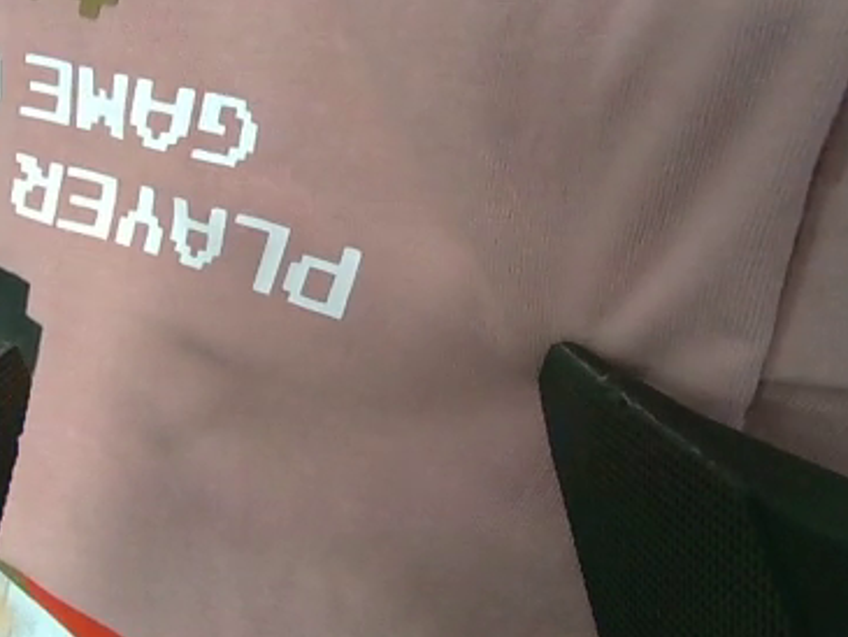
Question: Please estimate how far the pink t-shirt at (340, 45) lies ahead of the gripper tips along its pointing axis. (in centimetres) No need to be exact.
Answer: approximately 4 cm

